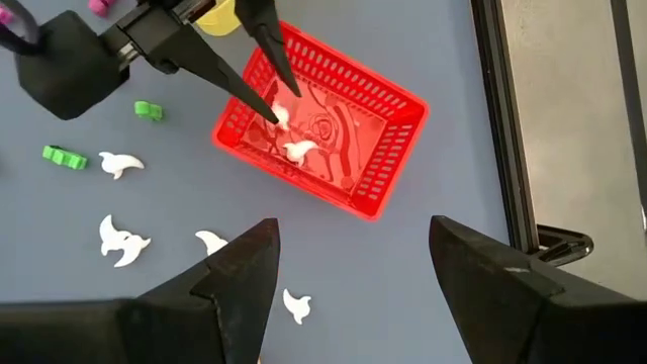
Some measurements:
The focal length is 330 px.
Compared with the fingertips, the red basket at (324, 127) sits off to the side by 0.9 cm to the left.
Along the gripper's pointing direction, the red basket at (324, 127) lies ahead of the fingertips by 22.5 cm.
